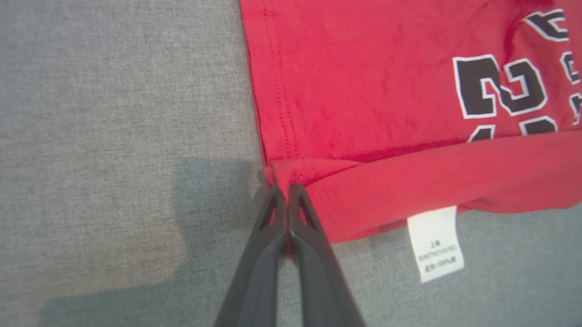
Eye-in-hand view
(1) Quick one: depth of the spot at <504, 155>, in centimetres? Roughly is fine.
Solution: Roughly 14 cm
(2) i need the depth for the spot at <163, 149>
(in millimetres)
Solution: Roughly 121 mm
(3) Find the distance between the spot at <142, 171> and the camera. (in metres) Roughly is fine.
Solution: Roughly 0.12 m
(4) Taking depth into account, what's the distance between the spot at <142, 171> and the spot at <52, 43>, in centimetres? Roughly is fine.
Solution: Roughly 7 cm
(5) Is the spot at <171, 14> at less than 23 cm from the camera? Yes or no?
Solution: Yes
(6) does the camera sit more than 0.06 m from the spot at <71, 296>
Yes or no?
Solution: Yes
